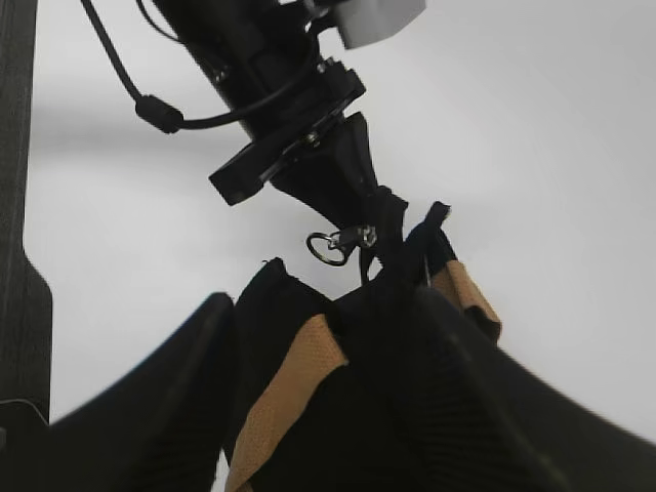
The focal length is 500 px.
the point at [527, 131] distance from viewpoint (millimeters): 557
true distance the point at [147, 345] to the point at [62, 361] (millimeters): 59
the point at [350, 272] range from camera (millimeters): 437
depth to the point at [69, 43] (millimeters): 553
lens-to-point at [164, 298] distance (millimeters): 403
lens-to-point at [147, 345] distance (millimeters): 381
